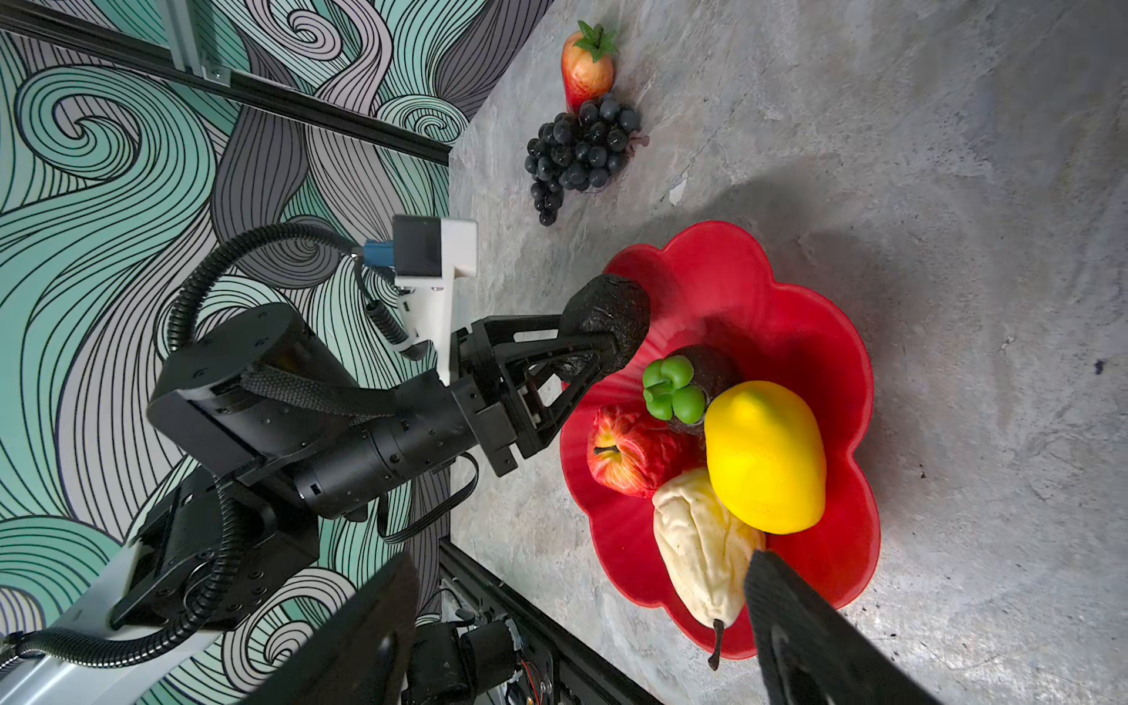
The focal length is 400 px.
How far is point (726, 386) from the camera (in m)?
0.248
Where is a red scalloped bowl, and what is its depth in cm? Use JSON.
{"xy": [718, 299], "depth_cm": 28.2}
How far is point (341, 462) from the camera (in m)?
0.230
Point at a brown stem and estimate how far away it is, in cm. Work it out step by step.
Pixel: (718, 625)
Edges: (712, 669), (720, 619)
Size in the image = √((720 - 712)² + (669 - 619)²) = 51 px
Actual size ≈ 2.9 cm
Depth = focal length · actual size / size in the image = 400 · 2.9 / 51 = 22.7 cm
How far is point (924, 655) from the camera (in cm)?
19.8
